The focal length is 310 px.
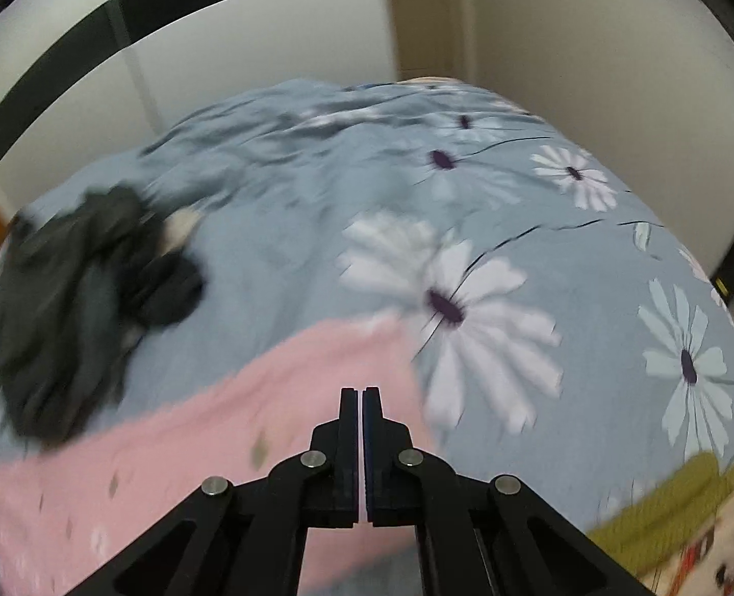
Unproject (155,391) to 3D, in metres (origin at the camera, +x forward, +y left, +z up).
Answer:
(0.276, 0.232, -0.100)

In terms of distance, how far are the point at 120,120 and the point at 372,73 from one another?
1.094 m

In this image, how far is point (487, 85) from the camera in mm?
1904

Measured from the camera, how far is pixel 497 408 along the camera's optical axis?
0.742 ft

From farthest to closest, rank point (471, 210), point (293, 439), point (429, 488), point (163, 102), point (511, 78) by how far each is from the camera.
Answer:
1. point (511, 78)
2. point (163, 102)
3. point (471, 210)
4. point (293, 439)
5. point (429, 488)

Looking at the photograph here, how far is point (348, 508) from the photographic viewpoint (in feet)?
0.204

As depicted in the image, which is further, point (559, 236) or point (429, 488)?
point (559, 236)

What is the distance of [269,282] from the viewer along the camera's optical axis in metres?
0.345

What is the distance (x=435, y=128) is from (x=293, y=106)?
313mm

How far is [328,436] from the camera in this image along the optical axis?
9.0 cm

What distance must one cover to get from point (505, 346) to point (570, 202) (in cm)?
26.9

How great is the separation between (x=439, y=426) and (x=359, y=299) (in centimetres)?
12.5

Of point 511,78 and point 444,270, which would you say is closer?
point 444,270

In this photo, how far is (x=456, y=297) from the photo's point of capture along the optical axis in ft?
0.970

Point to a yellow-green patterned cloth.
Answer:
[663, 516]

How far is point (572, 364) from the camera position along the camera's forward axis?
234mm

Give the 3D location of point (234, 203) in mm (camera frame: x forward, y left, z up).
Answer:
(456, 211, 154)

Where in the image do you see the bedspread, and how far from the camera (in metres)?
(458,302), 0.292 metres

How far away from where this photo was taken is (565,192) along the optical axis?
37.9cm
